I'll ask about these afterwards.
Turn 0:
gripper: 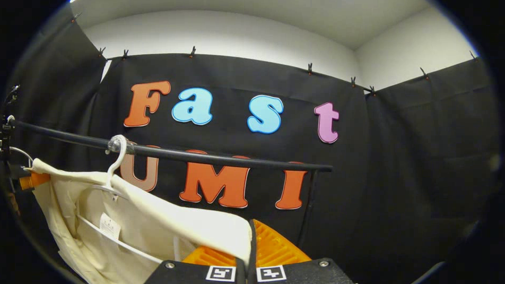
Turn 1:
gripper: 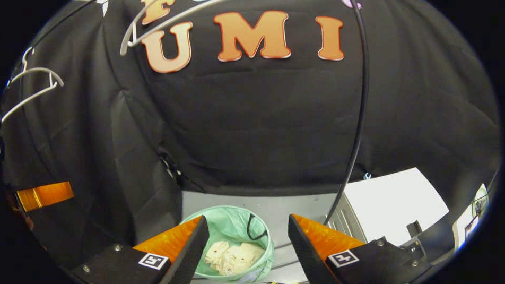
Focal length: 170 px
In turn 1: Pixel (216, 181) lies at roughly 1215 millimeters from the camera.
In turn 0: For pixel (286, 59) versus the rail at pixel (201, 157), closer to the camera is the rail at pixel (201, 157).
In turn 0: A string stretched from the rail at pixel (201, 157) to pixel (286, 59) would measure 1324 millimeters.
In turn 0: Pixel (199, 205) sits 805 millimeters from the camera.
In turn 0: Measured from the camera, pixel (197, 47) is 1073 millimeters away.
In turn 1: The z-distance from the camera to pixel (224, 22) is 648 millimeters.
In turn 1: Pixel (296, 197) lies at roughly 1290 millimeters from the camera.
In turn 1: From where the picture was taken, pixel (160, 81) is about 825 millimeters away.
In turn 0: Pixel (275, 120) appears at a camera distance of 967 millimeters.
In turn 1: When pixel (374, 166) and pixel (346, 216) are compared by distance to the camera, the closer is pixel (346, 216).
